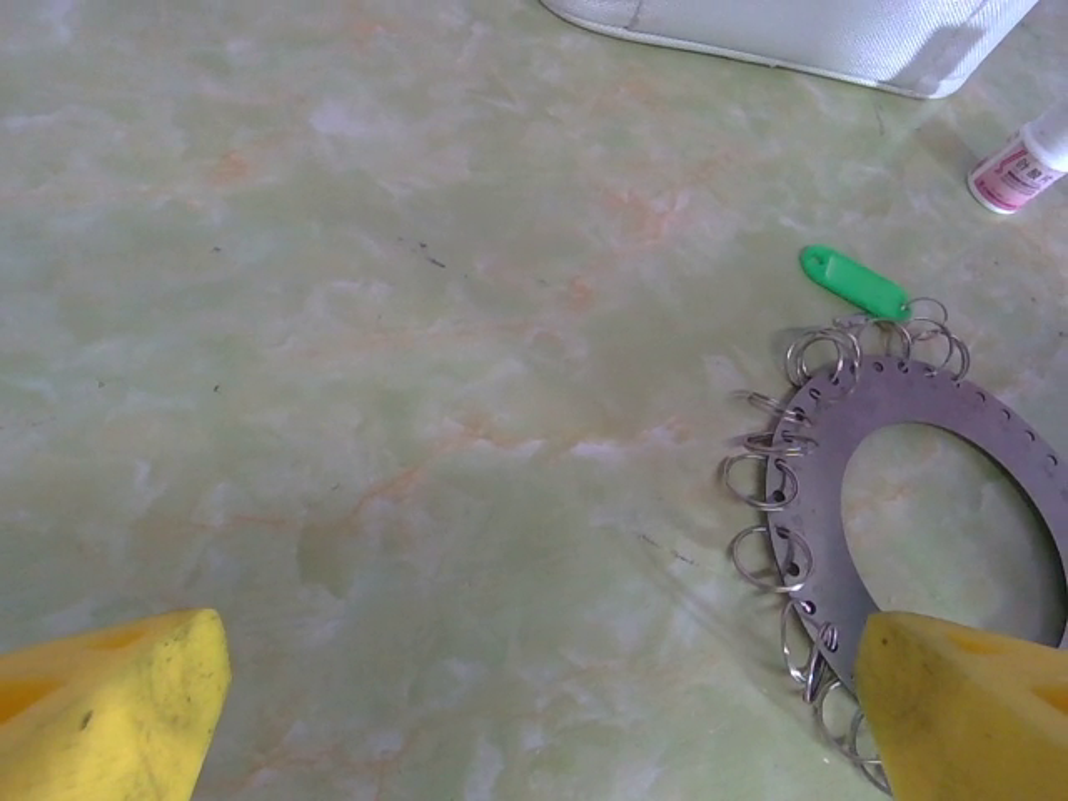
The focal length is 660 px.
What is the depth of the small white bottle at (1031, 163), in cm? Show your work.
Real size ≈ 2.7 cm
Edge pixels: (1011, 137), (1048, 184)
Size in pixels = √((1048 − 1011)² + (184 − 137)²) = 60 px
Depth = focal length × real size ÷ size in pixels = 660 × 2.7 ÷ 60 = 29.7 cm
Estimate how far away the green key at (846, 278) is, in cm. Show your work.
Real size ≈ 4.9 cm
Edge pixels: (801, 254), (908, 312)
Size in pixels = √((908 − 801)² + (312 − 254)²) = 122 px
Depth = focal length × real size ÷ size in pixels = 660 × 4.9 ÷ 122 = 26.5 cm
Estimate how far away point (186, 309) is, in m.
0.188
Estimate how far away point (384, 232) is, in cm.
21.7
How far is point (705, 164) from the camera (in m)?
0.274
